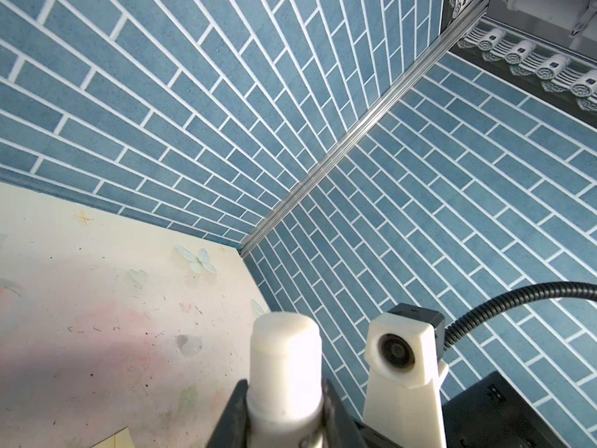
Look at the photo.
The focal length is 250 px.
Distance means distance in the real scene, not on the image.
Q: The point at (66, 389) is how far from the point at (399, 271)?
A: 0.675 meters
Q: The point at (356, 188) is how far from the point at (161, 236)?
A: 0.548 meters
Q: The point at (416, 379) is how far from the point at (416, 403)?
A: 0.017 meters
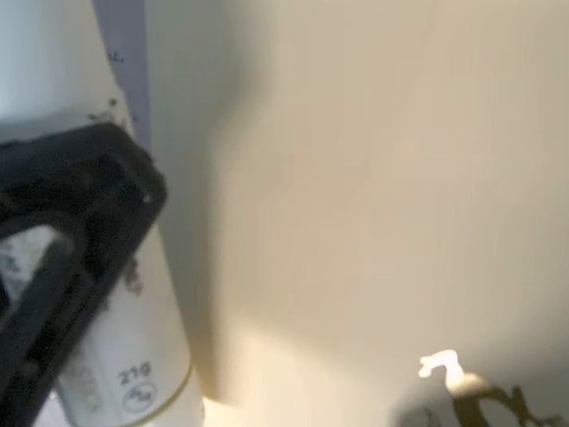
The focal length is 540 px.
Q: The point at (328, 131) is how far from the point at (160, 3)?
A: 0.054 meters
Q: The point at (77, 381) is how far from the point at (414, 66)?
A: 0.080 meters
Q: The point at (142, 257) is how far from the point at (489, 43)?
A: 0.069 meters
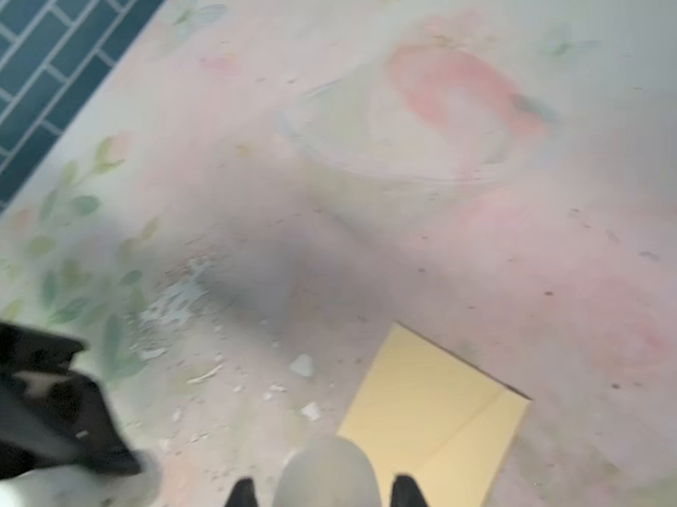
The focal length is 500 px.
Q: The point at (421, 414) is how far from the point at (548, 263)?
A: 0.142 meters
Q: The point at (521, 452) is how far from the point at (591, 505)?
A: 0.046 meters
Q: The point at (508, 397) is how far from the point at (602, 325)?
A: 0.080 meters
